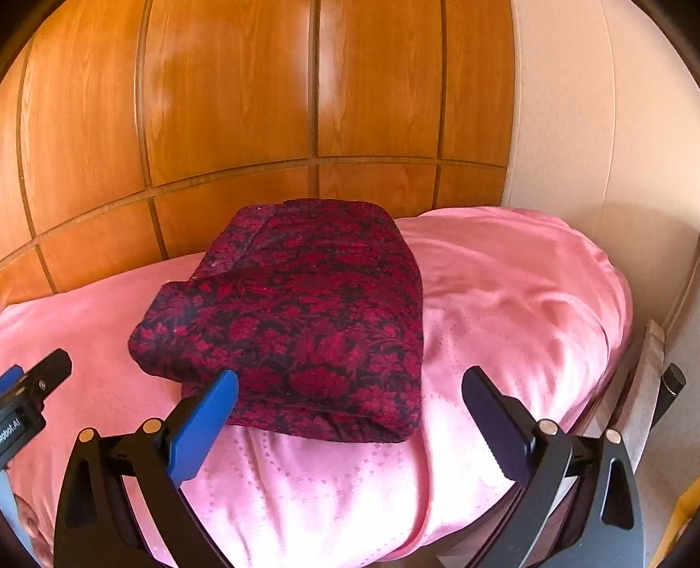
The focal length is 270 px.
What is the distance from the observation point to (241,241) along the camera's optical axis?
0.794ft

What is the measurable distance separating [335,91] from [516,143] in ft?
2.47

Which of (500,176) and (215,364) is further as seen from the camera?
(500,176)

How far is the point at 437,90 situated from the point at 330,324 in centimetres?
84.1

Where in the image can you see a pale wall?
(614, 130)

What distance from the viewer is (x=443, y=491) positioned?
0.16 metres

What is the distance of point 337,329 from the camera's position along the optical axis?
0.16m

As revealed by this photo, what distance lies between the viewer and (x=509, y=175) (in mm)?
931

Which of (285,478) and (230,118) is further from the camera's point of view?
(230,118)

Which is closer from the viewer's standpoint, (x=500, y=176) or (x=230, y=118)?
(x=230, y=118)

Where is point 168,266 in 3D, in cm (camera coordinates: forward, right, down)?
(48.0, -37.7, -3.9)

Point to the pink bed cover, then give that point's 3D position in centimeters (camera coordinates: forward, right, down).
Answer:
(504, 308), at (36.0, 22.9, 3.4)

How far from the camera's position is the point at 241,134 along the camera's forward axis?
0.55 m

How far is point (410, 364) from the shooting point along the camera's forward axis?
171 millimetres

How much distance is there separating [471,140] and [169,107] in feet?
3.06

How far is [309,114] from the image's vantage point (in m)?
0.58

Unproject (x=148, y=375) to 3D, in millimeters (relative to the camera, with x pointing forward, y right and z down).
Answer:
(249, -242, 108)

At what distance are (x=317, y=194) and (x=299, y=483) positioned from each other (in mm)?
691

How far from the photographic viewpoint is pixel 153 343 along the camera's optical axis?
0.13m
